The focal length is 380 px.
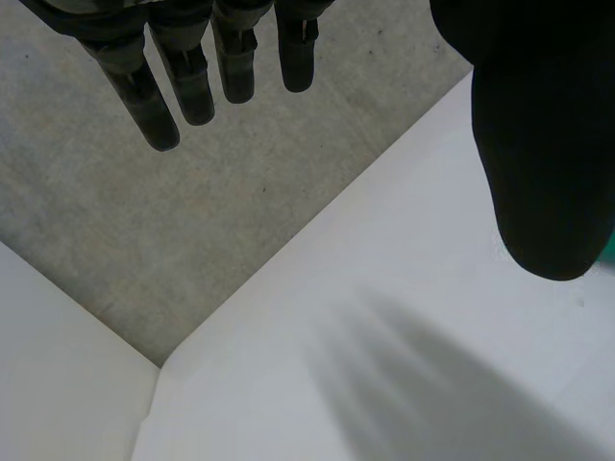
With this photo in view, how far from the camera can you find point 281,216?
0.691 meters

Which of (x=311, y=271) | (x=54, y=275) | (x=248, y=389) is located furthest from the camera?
(x=54, y=275)

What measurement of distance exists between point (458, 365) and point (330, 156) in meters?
0.515

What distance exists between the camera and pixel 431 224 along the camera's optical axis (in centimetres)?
38.3

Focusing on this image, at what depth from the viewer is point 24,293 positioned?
1.757ft

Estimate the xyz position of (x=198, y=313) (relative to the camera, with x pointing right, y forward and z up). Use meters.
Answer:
(-0.201, 0.687, -0.146)

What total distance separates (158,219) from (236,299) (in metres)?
0.192

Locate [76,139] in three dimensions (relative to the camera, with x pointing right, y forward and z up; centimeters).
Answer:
(-36.6, 59.1, 14.9)

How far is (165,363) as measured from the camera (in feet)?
2.181

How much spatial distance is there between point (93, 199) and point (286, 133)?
0.339 m

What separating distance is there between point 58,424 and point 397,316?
0.394 meters

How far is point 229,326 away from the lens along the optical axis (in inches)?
22.66

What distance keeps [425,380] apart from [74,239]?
1.966ft

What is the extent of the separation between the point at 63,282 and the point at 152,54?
1.316 ft

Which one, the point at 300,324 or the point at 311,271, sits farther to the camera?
the point at 311,271

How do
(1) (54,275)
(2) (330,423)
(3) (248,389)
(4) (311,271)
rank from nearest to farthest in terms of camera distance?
(2) (330,423) → (3) (248,389) → (4) (311,271) → (1) (54,275)

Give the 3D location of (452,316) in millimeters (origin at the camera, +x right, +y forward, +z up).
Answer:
(102, 268, -59)

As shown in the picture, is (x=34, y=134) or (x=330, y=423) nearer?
(x=330, y=423)

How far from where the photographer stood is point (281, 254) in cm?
66.9

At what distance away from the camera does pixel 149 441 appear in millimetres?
455

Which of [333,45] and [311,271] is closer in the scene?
[311,271]

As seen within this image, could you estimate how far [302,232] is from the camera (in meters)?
0.683

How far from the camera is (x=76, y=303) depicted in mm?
618
